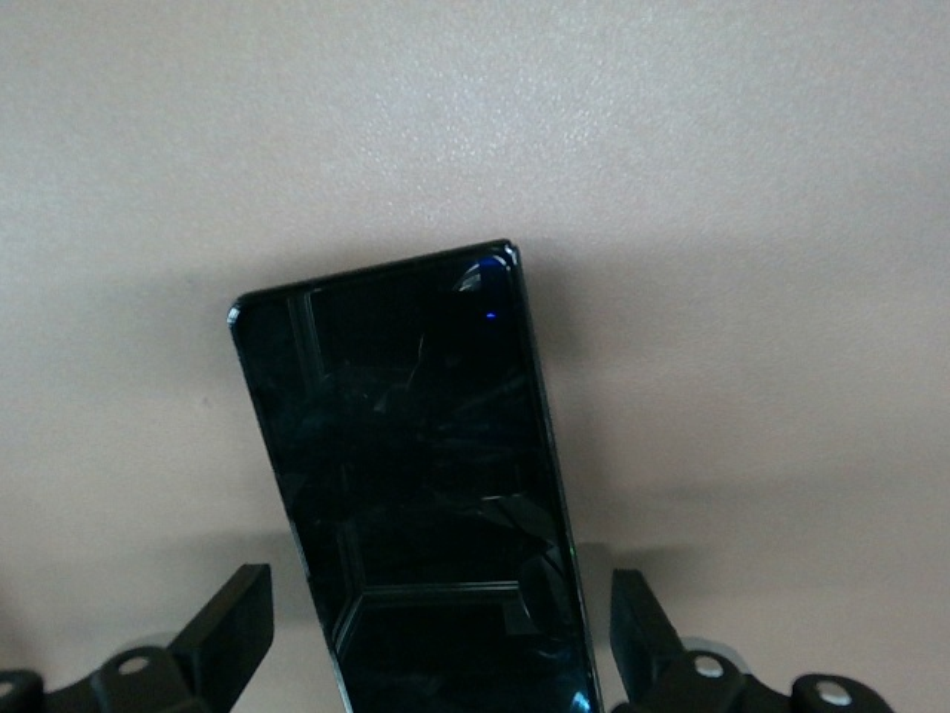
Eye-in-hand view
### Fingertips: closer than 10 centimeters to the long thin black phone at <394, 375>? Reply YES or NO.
YES

